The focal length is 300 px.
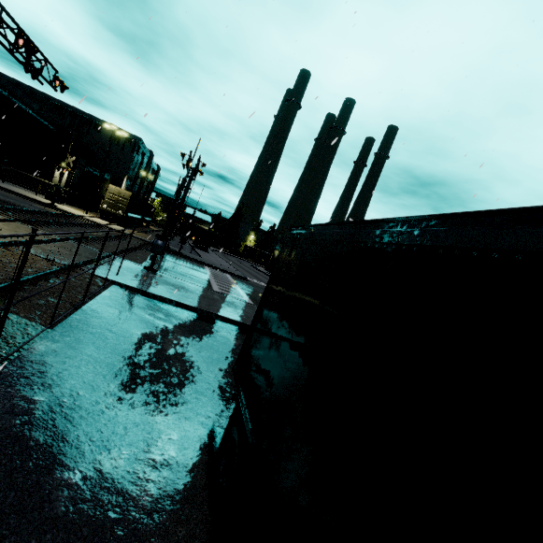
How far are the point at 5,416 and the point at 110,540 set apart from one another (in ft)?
6.50

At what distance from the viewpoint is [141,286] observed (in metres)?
11.7

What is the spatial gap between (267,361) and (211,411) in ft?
9.36

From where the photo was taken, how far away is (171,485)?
3934mm

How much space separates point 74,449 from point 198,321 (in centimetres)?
802

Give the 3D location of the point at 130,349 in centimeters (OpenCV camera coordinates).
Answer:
(-340, 186, 703)

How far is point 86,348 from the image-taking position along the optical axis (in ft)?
19.2

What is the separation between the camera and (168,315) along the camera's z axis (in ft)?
36.0

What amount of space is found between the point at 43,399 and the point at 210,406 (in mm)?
3047

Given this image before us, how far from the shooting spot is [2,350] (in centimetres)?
461

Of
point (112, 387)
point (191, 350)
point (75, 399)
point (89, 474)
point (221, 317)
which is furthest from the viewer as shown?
point (221, 317)

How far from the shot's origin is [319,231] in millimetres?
3991

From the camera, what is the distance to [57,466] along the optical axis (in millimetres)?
3378

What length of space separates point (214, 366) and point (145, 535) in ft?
16.5

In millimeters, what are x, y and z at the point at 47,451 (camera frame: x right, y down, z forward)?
(-2682, 2149, 3446)

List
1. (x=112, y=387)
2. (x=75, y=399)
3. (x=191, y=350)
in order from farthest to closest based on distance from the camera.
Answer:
(x=191, y=350) → (x=112, y=387) → (x=75, y=399)

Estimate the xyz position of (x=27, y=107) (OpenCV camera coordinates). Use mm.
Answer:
(-31594, -21057, 38338)

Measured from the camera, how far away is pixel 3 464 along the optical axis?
3006 mm

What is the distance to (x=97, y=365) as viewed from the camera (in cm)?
557

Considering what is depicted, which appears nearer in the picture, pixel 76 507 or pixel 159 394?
pixel 76 507

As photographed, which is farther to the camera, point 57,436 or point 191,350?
point 191,350

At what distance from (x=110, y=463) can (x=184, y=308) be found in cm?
808

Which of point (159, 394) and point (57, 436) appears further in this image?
point (159, 394)
